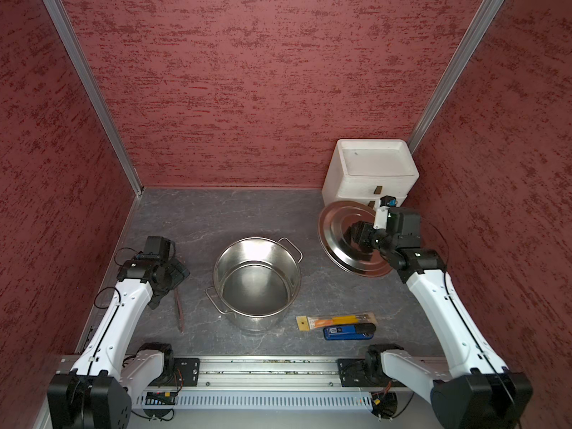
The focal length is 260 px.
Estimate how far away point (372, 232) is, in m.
0.70
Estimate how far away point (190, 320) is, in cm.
85.2
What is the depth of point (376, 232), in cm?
68.3
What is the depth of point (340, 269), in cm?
73.7
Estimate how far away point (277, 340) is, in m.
0.81
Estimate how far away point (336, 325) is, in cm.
81.1
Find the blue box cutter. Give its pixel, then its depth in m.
(355, 331), 0.787 m
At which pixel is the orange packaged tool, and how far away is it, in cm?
(305, 324), 83.5 cm
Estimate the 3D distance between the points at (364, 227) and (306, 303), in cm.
35.6
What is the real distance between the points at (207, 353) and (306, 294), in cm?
37.6
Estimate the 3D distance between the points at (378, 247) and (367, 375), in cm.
37.1
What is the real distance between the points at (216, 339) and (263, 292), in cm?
22.1
